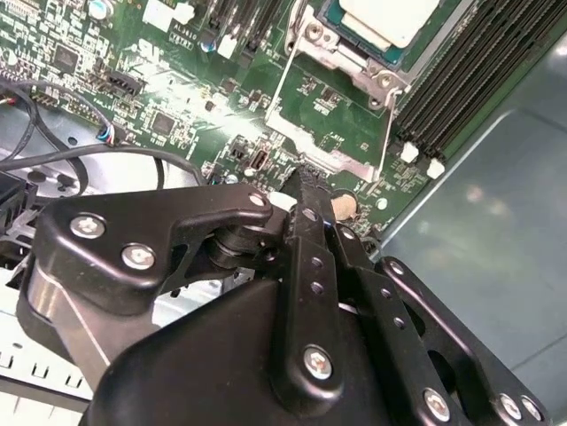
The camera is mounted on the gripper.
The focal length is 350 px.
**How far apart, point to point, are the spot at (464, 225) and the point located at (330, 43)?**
About 12.0 centimeters

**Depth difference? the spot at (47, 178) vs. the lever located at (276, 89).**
About 4.7 centimeters

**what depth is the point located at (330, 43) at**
About 17.9 centimeters

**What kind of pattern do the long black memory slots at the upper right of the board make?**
Parallel diagonal stripes

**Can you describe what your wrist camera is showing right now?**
Your black gripper, held together with silver screws, is reaching over a green circuit board inside a metal case. The board has a processor in a metal-framed socket, long dark memory slots and many small components. Dark cables run along the left side.

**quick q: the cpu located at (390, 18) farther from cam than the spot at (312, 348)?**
Yes

